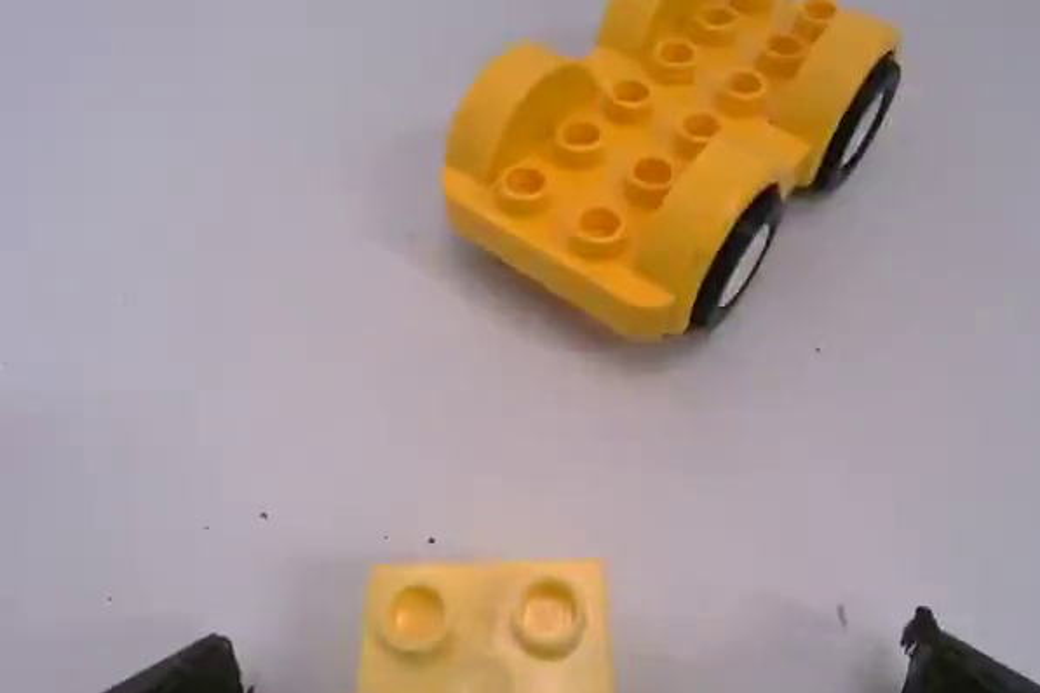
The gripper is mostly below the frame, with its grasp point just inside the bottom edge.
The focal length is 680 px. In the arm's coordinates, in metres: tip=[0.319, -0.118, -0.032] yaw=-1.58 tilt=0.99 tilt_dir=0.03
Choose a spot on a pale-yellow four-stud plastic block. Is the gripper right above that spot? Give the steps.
Pale-yellow four-stud plastic block: at (483, 681)
Spot straight below the gripper: (575, 671)
Gap right in the picture ~ -0.011 m
Gap up in the picture ~ -0.004 m
Picture right, in the arm's axes = (cos(yaw), sin(yaw)) = (cos(-1.58), sin(-1.58)) = (-0.009, -1.000)
Picture up, in the arm's axes = (-sin(yaw), cos(yaw)) = (1.000, -0.009)
Move = gap right * picture right + gap up * picture up = -0.011 * (-0.009, -1.000) + (-0.004) * (1.000, -0.009) = (-0.004, 0.011) m
Target = tip + move = (0.319, -0.118) + (-0.004, 0.011) = (0.315, -0.107) m
Distance to move = sqrt((-0.004)**2 + 0.011**2) = 0.012 m
Lined up (within 0.02 m)? 0.012 < 0.02, so yes
